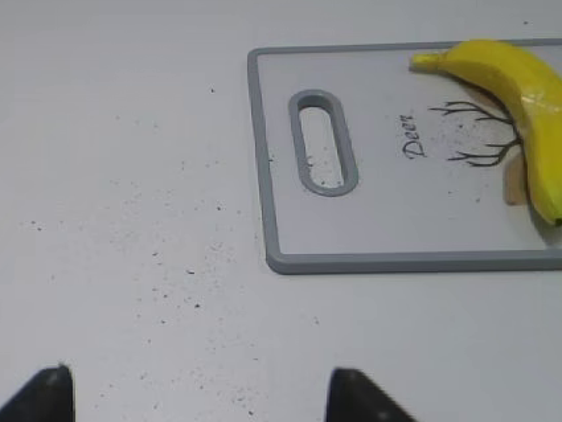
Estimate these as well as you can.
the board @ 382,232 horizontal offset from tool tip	right: 0.121m
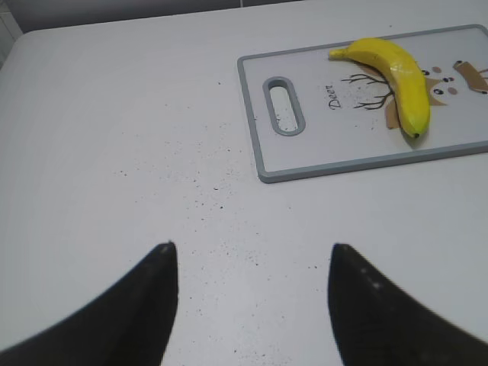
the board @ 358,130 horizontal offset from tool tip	right: 0.127m
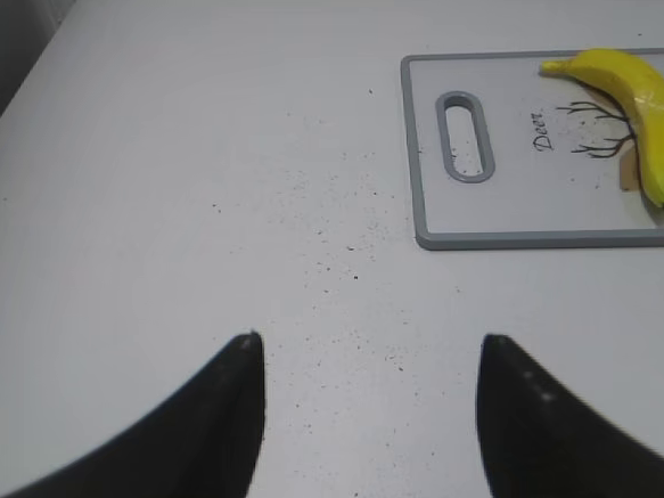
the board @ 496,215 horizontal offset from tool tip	right: 0.097m
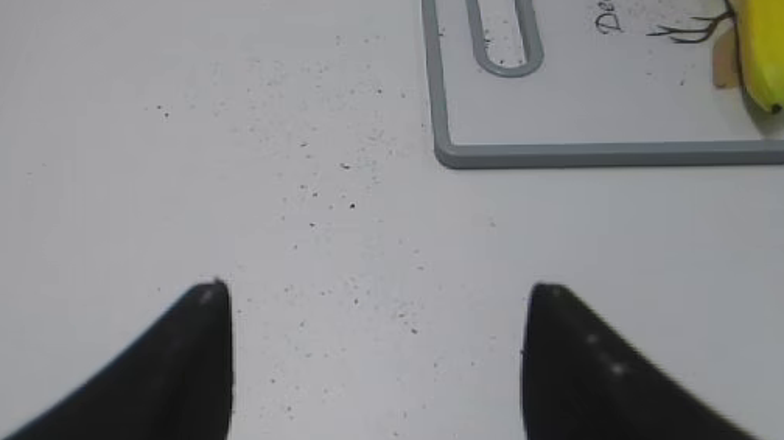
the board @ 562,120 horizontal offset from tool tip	right: 0.104m
